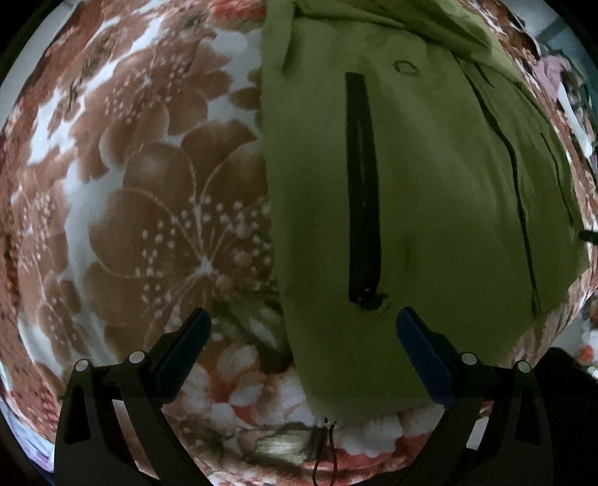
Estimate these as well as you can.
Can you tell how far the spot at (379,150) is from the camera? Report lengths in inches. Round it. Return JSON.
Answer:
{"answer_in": 6}
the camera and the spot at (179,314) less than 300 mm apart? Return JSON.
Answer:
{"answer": true}
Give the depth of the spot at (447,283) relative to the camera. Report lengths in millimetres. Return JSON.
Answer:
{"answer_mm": 143}
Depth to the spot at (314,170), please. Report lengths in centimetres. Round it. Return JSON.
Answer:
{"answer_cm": 14}
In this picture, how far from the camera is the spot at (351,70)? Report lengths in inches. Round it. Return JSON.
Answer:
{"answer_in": 6}
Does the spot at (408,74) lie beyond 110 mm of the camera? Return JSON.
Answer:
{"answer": true}
